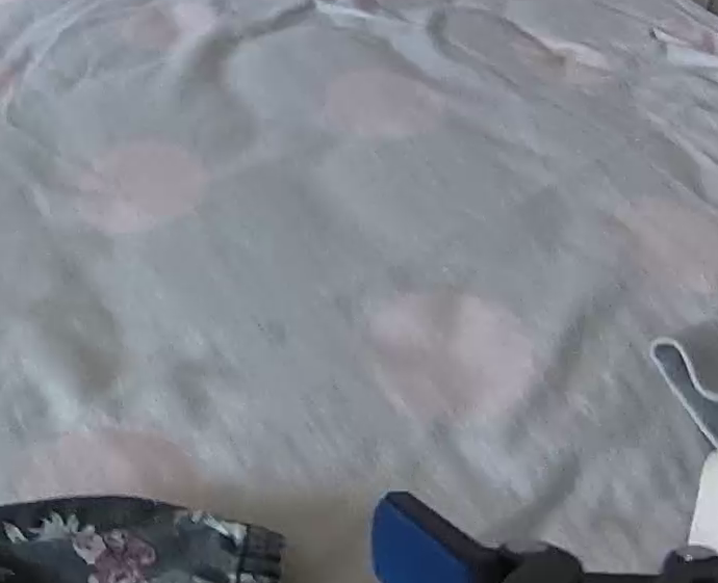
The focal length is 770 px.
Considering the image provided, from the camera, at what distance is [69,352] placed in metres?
0.304

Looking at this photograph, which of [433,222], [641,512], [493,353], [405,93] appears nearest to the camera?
[641,512]

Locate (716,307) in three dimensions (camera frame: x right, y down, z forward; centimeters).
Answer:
(17.8, 0.6, 35.4)

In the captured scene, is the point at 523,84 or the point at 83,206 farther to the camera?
the point at 523,84

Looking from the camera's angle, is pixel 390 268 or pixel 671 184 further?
pixel 671 184

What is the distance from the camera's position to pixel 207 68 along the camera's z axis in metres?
0.469

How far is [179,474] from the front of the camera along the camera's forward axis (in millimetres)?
269

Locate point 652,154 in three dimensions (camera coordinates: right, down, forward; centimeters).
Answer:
(17.7, -7.9, 43.4)

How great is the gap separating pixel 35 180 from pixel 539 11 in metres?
0.385

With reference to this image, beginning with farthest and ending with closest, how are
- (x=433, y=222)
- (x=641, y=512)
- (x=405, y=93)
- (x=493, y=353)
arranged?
(x=405, y=93) > (x=433, y=222) > (x=493, y=353) > (x=641, y=512)

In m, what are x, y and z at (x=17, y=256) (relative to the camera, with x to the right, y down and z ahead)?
(-0.160, -0.018, 0.342)

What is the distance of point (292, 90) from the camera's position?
1.485 ft

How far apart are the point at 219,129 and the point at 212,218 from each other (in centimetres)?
7.7

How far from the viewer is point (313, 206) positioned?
1.241 ft

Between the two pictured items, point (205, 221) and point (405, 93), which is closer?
point (205, 221)

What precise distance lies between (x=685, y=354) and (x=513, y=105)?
202mm

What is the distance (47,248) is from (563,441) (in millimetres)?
248

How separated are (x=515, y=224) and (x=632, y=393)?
4.15 inches

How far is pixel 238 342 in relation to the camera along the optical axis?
1.032ft

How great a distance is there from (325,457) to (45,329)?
133 mm

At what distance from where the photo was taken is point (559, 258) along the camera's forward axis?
1.198 feet

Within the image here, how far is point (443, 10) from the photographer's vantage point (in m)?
0.540

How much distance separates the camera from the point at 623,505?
28.0cm
